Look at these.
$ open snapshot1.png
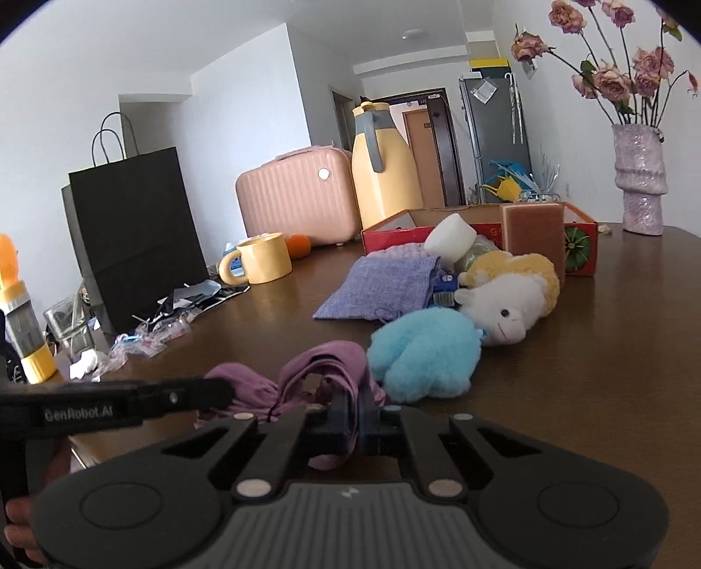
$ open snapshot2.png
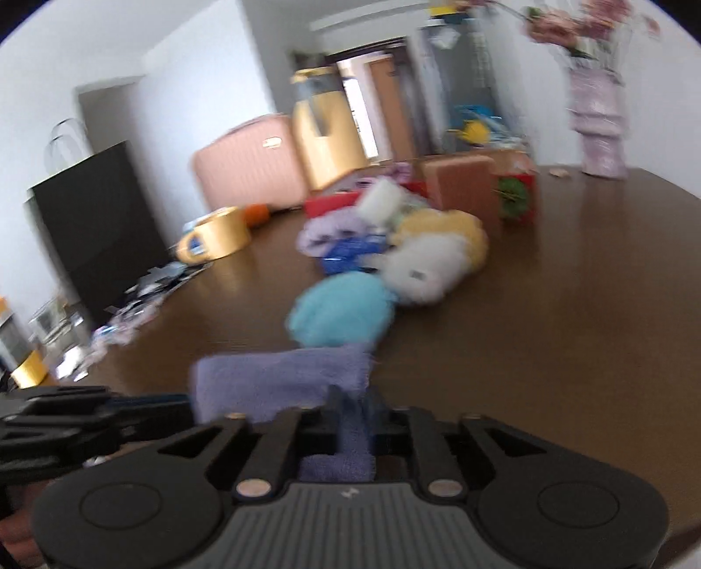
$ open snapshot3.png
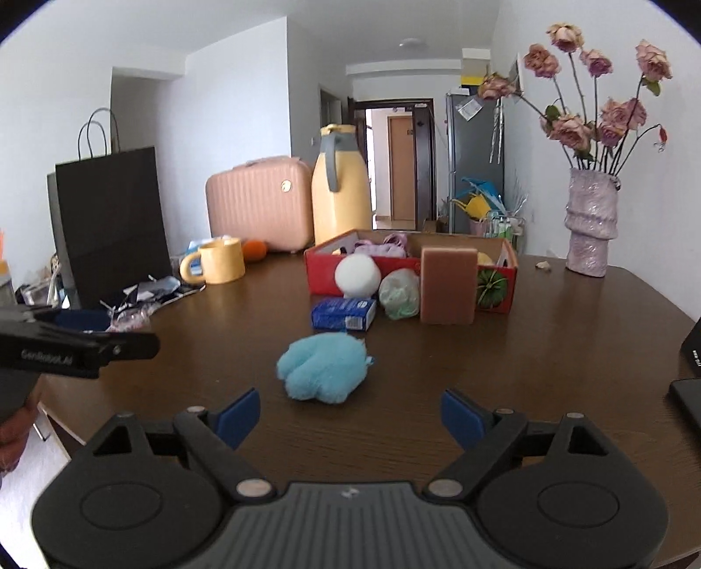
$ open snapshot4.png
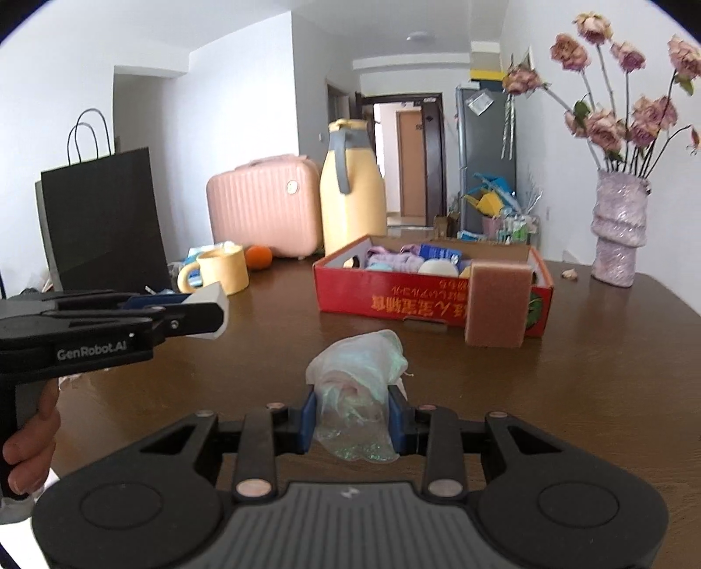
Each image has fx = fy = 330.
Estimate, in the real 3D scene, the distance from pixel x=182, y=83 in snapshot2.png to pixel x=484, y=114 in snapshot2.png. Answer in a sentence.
My estimate is 290 cm.
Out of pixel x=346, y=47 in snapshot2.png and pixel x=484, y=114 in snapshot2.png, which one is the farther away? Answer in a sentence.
Pixel x=346, y=47 in snapshot2.png is further away.
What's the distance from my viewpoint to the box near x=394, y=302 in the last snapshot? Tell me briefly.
Around 42 cm.
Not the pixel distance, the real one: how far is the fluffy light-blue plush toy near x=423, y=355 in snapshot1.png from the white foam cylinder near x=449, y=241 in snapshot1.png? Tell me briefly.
Approximately 18 cm.
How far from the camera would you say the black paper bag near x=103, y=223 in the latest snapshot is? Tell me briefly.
Maybe 46 cm.
